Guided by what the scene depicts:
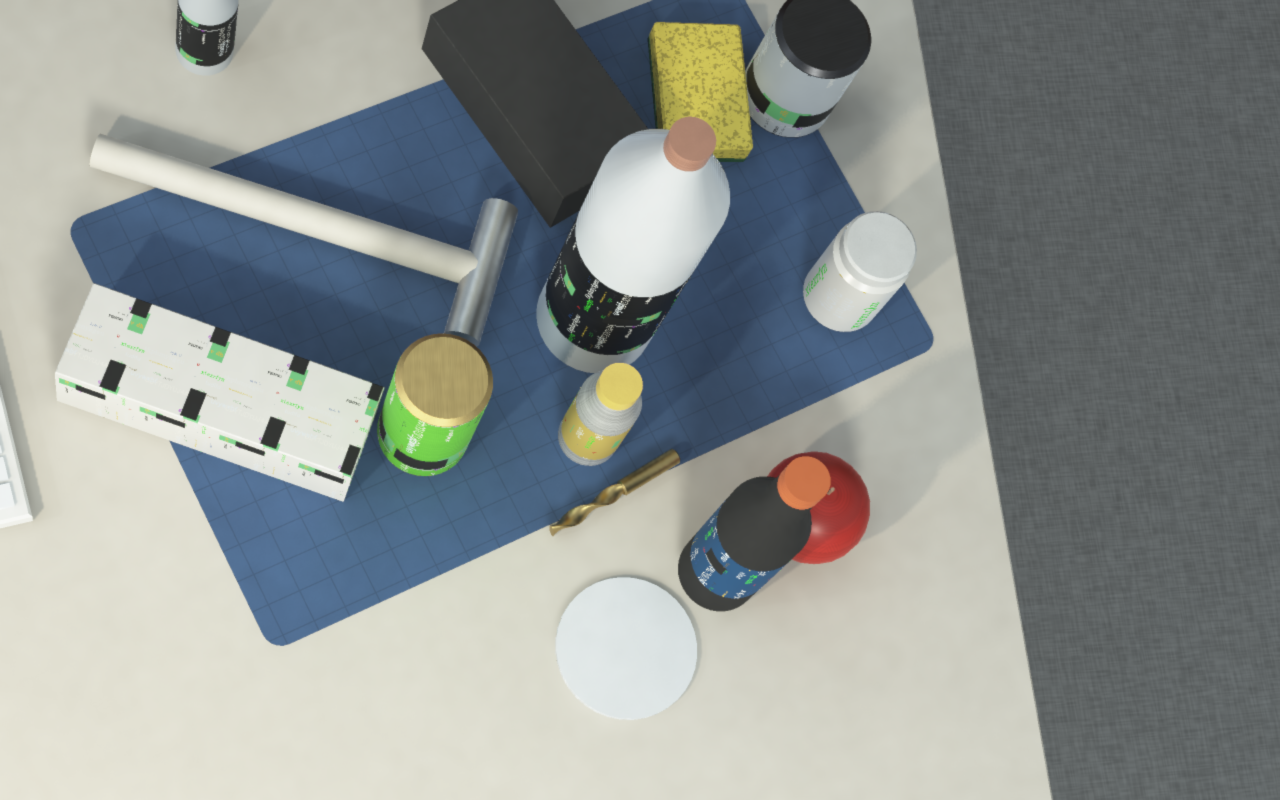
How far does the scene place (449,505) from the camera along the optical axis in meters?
1.61

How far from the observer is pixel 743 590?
5.161 feet

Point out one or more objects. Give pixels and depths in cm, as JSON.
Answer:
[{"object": "can", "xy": [434, 404], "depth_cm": 150.5}, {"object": "box", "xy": [532, 95], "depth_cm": 166.9}]

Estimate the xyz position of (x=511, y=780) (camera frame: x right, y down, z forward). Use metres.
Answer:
(-0.088, 0.262, 1.559)

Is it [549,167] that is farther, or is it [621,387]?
[549,167]

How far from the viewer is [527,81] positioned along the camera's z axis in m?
1.67

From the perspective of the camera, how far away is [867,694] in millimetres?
1634

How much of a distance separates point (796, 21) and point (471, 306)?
320 millimetres

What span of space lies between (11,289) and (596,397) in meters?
0.42

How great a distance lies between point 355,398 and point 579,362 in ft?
0.59

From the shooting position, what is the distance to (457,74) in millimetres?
1690

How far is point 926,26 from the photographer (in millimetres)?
2642

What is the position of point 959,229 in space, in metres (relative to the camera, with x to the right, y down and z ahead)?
(0.361, -0.193, 2.564)

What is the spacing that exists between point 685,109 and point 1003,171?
3.135 ft

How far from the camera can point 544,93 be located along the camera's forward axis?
1.67 meters

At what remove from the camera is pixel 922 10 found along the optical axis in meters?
2.65

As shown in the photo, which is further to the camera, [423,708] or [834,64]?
[834,64]

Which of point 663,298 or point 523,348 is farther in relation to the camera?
point 523,348
